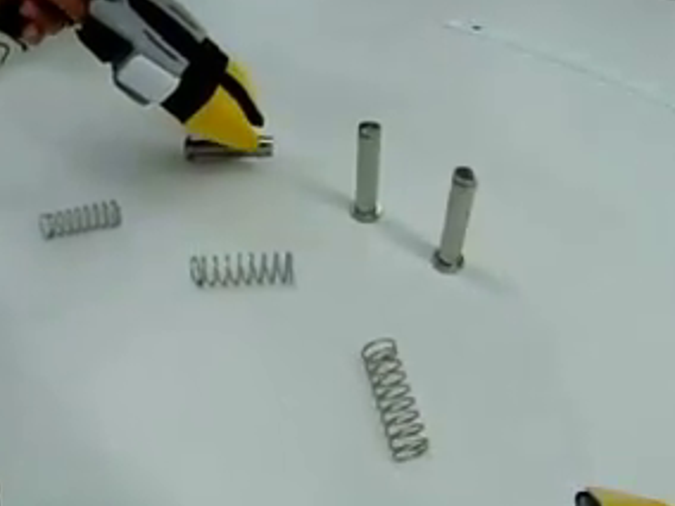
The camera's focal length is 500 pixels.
Q: Which sits further from the lens, point (495, 127) or point (293, 245)?
A: Point (495, 127).
Q: Point (623, 343) further away than point (488, 504)?
A: Yes.
Q: Length of the straight line joining point (188, 176) and point (623, 343) (centimeters)?
A: Roughly 27.8 cm.
Q: Work out how much farther point (188, 176) lies from the camera than point (43, 388) does. (Unit: centimeters)
A: Roughly 11.2 cm.
Q: How far is point (200, 305) from where the picture was taken (centimeters)?
A: Roughly 24.4 cm.
Q: Kindly provide the distance between point (200, 305) and point (293, 245). (Unit: centimeters)
A: Roughly 6.1 cm.
Q: I'm wondering how far point (488, 504) is from point (43, 388). (Unit: centimeters)
A: Roughly 20.7 cm.
